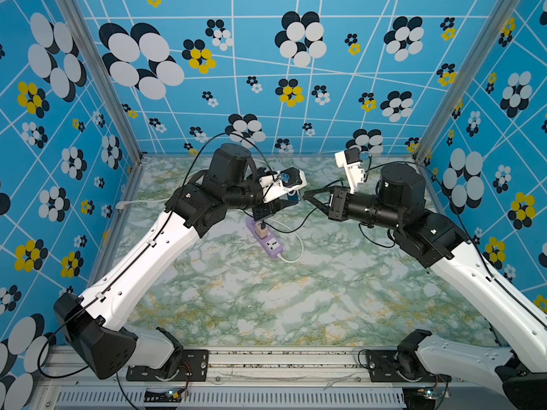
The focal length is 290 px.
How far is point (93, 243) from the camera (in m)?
0.97
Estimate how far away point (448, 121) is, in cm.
108.6
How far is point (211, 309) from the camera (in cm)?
84.6
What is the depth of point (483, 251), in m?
0.91
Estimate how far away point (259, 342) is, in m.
0.79
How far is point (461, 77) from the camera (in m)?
0.96
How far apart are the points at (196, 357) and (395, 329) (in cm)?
54.1
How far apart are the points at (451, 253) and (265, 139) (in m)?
0.86
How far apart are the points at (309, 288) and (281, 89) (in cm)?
67.1
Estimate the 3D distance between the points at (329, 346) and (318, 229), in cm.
35.5
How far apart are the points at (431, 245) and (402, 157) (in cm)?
87.1
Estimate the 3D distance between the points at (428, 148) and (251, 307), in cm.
93.0
